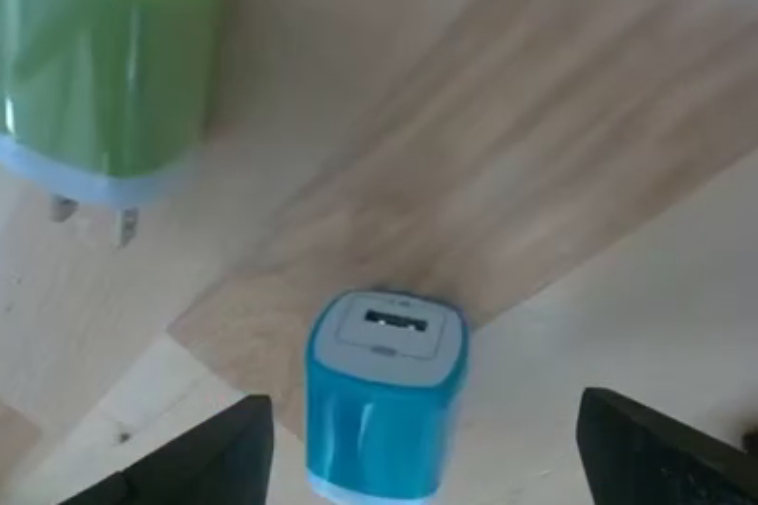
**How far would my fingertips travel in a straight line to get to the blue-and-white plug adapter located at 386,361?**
1.4 cm from the fingertips.

